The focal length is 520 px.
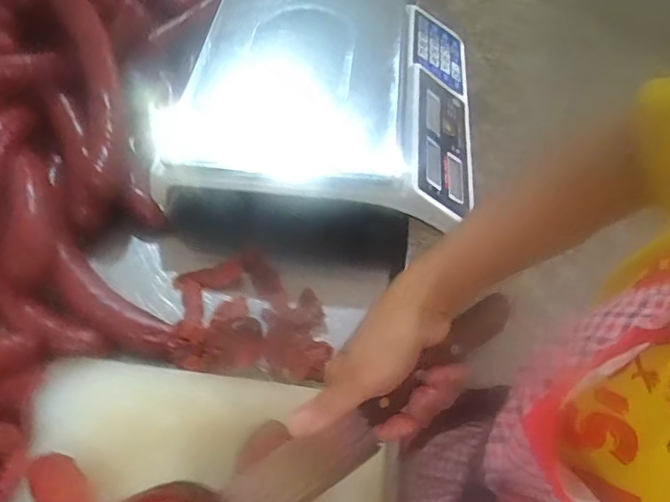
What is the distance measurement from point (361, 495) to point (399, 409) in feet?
0.29

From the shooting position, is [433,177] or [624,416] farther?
[433,177]

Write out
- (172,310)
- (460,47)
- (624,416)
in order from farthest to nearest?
1. (460,47)
2. (172,310)
3. (624,416)

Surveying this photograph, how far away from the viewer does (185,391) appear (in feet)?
1.43

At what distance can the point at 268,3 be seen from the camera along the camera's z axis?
0.62 m

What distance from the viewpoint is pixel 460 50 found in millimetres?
709

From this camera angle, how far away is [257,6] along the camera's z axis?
2.022 ft

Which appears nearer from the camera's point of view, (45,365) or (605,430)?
(605,430)

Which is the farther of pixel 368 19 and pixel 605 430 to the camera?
pixel 368 19

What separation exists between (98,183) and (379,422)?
360mm

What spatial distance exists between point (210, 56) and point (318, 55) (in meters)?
0.12

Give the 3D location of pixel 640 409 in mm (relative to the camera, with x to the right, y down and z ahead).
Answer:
(126, 65, 219)

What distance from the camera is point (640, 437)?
219mm

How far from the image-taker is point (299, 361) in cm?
47.4

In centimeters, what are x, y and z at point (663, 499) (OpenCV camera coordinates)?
(12.7, 9.6, 20.8)

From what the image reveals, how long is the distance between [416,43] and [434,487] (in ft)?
1.64

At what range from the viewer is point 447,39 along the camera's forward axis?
698mm

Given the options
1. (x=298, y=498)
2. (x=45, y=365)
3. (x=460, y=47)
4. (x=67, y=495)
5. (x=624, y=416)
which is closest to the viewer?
(x=624, y=416)

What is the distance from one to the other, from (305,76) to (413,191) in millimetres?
201

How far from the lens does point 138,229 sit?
21.60 inches

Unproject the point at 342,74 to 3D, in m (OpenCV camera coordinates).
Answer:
(0.008, -0.198, 0.573)

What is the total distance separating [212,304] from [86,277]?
12.1 cm

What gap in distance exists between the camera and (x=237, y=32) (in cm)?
58.2
